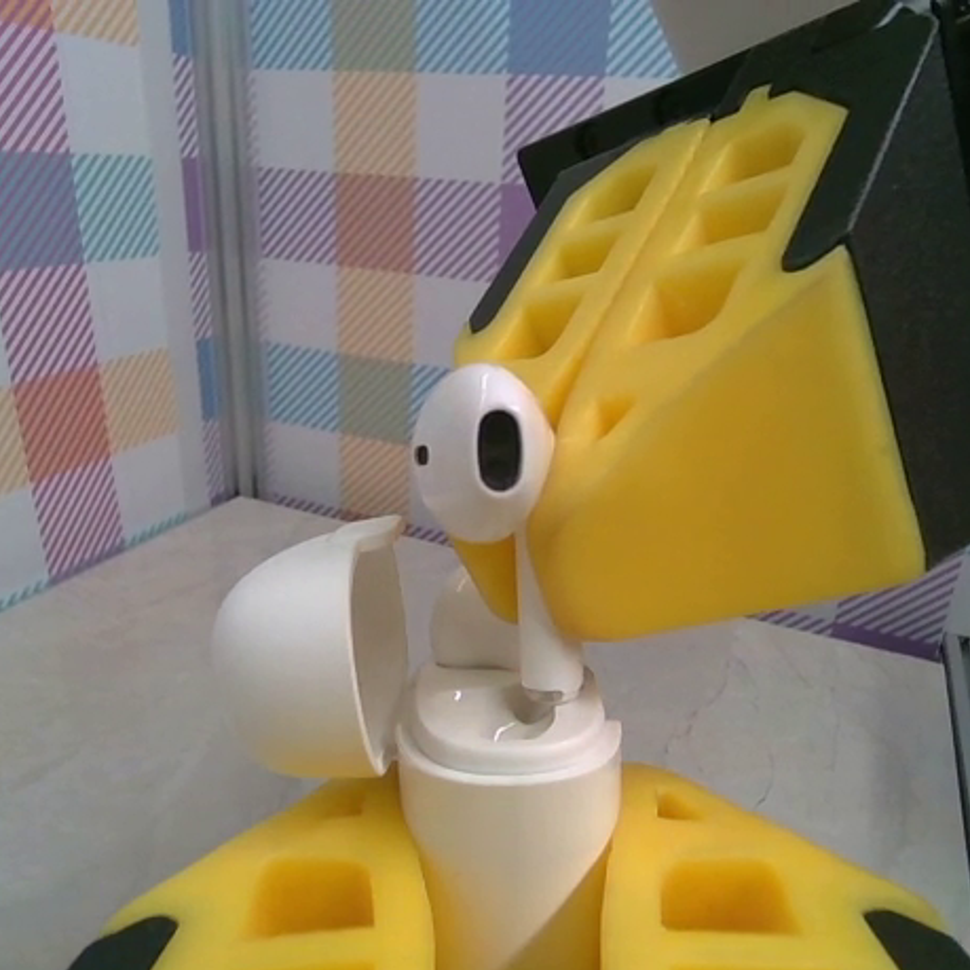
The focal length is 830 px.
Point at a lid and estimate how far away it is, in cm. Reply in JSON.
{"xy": [301, 645], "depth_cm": 6.6}
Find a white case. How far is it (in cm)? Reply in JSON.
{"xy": [501, 846], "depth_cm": 6.7}
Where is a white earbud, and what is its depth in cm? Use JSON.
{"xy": [480, 451], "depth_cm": 6.7}
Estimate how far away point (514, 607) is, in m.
0.077
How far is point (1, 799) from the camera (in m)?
0.470
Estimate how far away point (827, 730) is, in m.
0.579
